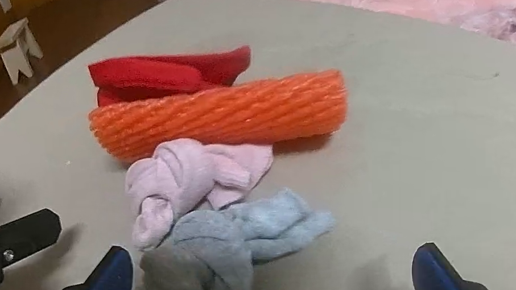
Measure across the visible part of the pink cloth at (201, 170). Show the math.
Actual size ≈ 6.8 cm
Edges: (132, 208), (250, 145)
Size in the image = √((250 − 132)² + (208 − 145)²) = 134 px
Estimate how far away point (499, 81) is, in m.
0.232
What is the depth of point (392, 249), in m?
0.152
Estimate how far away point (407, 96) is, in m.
0.229
